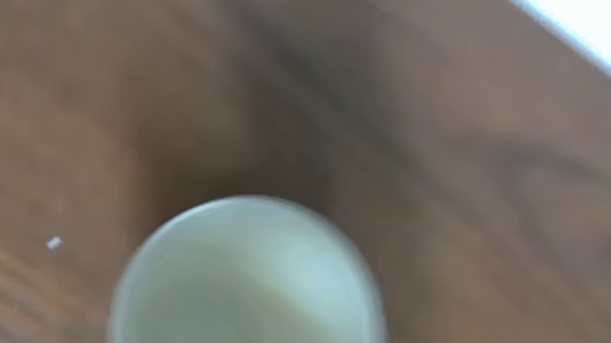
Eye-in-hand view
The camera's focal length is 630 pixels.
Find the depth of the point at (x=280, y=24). 31.2 cm
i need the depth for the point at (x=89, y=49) 27.4 cm
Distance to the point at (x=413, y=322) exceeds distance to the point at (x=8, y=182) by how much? 4.1 cm
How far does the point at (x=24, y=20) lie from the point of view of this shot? 26.8 cm
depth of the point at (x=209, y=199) 27.1 cm
